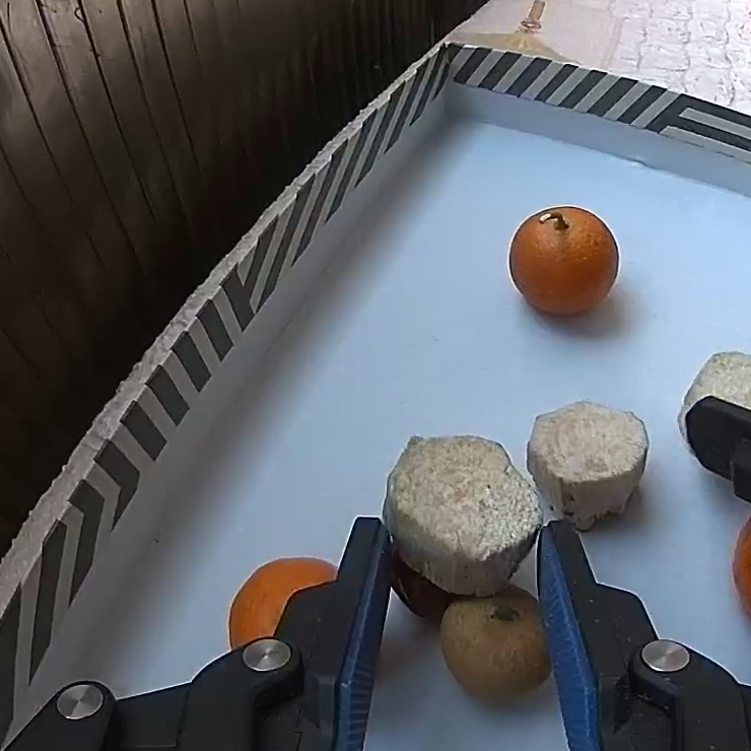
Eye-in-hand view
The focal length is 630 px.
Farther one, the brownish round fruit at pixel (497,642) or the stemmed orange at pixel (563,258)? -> Comparing the brownish round fruit at pixel (497,642) with the stemmed orange at pixel (563,258), the object at greater depth is the stemmed orange.
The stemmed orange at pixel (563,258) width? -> Width-wise, the stemmed orange at pixel (563,258) comes in at 3.2 centimeters.
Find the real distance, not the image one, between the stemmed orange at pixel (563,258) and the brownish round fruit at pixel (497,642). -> As the crow flies, the stemmed orange at pixel (563,258) to the brownish round fruit at pixel (497,642) is 10.4 centimeters.
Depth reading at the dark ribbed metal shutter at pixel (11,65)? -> The camera sees the dark ribbed metal shutter at pixel (11,65) at a depth of 18.2 centimeters.
